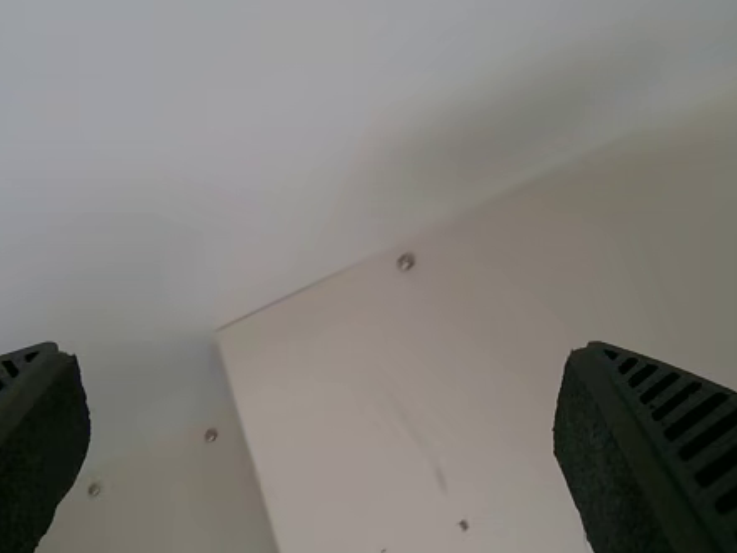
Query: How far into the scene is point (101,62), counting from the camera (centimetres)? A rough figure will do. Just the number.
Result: 31
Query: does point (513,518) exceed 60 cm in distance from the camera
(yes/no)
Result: No.
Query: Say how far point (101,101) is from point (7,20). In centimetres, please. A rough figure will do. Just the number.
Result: 6
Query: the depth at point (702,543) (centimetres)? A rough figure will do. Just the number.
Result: 7
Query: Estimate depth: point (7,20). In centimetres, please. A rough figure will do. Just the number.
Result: 28
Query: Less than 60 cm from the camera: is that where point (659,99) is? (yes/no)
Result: Yes.
